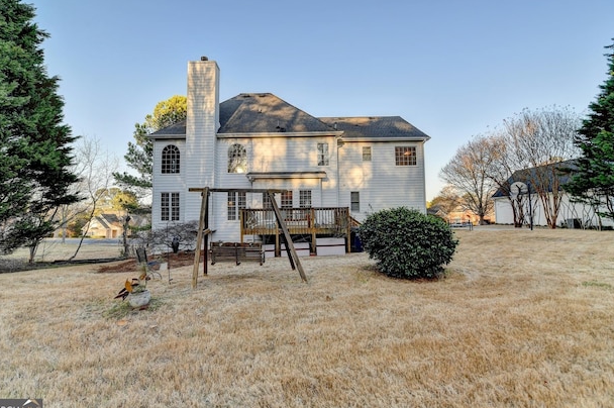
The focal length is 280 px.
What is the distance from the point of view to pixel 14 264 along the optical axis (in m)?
12.9

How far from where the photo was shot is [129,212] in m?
23.4

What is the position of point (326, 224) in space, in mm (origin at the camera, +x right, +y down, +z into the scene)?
(911, 967, 13212)

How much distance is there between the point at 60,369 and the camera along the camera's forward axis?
9.67ft

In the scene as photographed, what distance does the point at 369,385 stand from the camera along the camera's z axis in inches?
101

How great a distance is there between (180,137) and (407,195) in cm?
1446

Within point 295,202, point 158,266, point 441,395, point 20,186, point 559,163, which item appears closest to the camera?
point 441,395

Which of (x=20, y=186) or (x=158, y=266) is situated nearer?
(x=158, y=266)

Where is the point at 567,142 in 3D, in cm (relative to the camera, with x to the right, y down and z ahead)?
(2213, -521, 2439)

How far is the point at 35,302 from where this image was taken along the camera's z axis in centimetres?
545

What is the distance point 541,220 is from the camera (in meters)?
28.9

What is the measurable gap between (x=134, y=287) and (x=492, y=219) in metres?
46.5

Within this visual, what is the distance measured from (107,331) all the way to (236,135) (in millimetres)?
13960

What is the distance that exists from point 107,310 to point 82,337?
126cm

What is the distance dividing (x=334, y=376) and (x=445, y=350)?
1406 mm

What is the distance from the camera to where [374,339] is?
3599 mm

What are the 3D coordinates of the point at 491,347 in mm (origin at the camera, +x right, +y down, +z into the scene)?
(2108, 1648, 3256)

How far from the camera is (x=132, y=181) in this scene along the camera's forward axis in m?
22.0

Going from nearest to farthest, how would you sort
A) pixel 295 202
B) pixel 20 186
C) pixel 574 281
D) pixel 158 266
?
1. pixel 574 281
2. pixel 158 266
3. pixel 20 186
4. pixel 295 202

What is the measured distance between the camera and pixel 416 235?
707 centimetres

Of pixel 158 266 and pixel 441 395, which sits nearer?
pixel 441 395

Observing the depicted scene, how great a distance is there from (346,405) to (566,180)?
34341 millimetres
